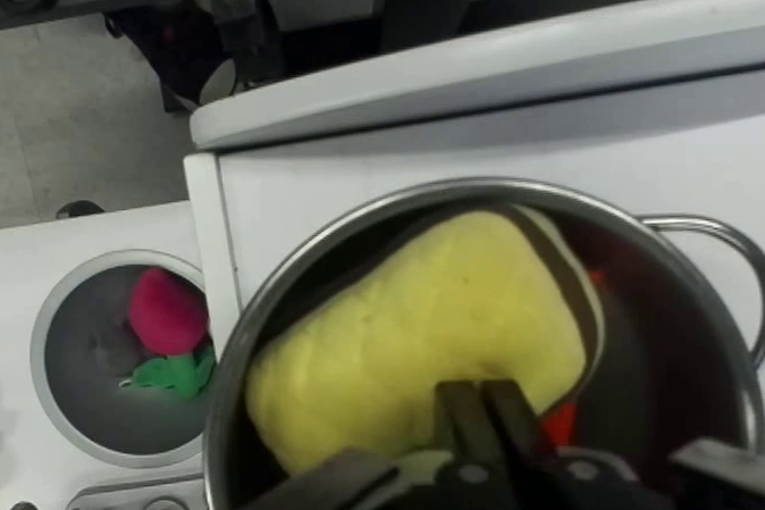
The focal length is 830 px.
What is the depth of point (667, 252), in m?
0.192
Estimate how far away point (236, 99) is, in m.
0.207
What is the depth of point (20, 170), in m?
1.050
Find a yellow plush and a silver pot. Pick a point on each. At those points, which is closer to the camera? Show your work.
Yellow plush: at (470, 309), depth ≈ 16.8 cm
Silver pot: at (672, 391), depth ≈ 21.0 cm
Compare the depths: 16.8 < 21.0
Closer to the camera: yellow plush
